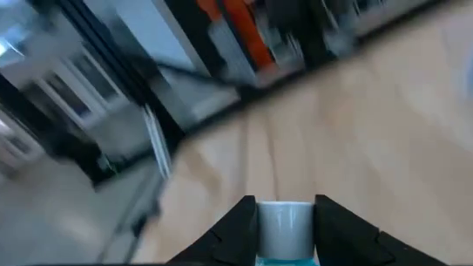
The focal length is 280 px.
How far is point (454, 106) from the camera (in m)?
0.306
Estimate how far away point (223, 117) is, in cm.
62.2
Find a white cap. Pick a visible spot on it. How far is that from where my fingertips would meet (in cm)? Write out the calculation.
Where the fingertips would meet: at (283, 206), depth ~ 10.9 cm
White cap: at (285, 218), depth ~ 9.4 cm
Ahead = object depth - fingertip depth = 9.4 - 10.9 = -1.5 cm
Right of the fingertips ~ -0.1 cm
Down from the fingertips ~ 0.1 cm
Straight-line distance = sqrt(ahead**2 + right**2 + down**2) = sqrt((-1.5)**2 + (-0.1)**2 + 0.1**2) = 1.5 cm
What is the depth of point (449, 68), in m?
0.365
